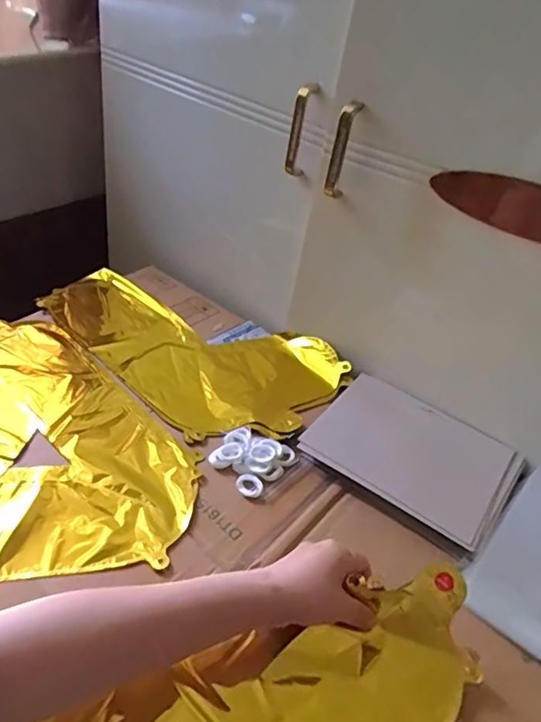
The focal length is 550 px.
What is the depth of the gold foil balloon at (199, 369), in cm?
74.4
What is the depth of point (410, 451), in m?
0.603
